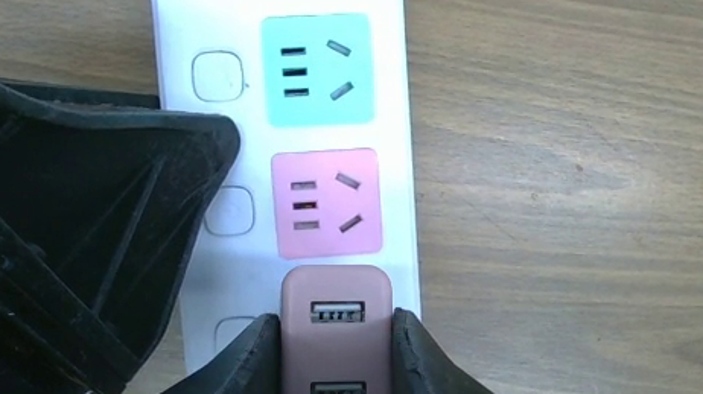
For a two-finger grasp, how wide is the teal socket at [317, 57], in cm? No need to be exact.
3 cm
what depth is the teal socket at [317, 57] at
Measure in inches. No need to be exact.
7 in
